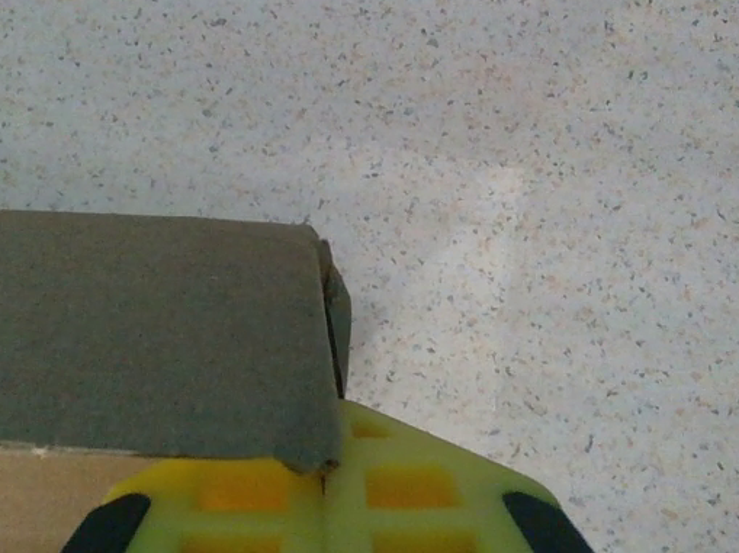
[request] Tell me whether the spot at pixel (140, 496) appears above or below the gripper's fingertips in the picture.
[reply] The spot at pixel (140, 496) appears below the gripper's fingertips in the picture.
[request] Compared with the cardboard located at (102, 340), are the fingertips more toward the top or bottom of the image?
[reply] The fingertips are nearer the bottom of the image than the cardboard located at (102, 340).
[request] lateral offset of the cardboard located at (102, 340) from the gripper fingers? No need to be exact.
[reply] I'd say 34 mm left.
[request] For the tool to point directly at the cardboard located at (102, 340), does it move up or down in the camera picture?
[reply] Go up.
